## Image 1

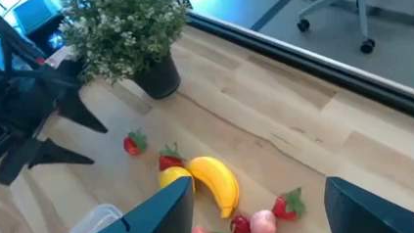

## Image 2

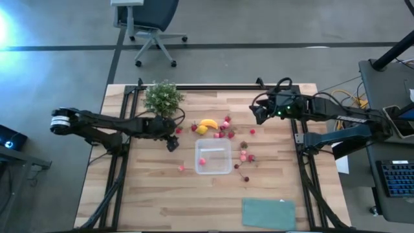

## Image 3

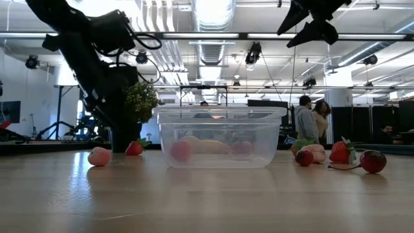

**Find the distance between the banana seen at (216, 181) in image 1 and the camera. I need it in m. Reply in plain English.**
Looks like 0.398 meters.

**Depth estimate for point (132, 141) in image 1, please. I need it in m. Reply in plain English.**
Somewhere near 0.508 meters.

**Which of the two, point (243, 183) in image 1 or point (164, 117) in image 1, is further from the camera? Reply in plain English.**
point (164, 117) in image 1

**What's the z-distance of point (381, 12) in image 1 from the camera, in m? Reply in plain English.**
Point (381, 12) in image 1 sits about 1.671 meters away.

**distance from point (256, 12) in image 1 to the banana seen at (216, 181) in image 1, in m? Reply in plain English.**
They're about 1.849 meters apart.

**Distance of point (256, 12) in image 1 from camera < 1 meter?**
No.

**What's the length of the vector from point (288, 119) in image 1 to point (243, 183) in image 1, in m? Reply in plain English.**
It's about 0.115 meters.

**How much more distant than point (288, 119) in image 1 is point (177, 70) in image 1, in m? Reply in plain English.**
0.156 meters, approximately.

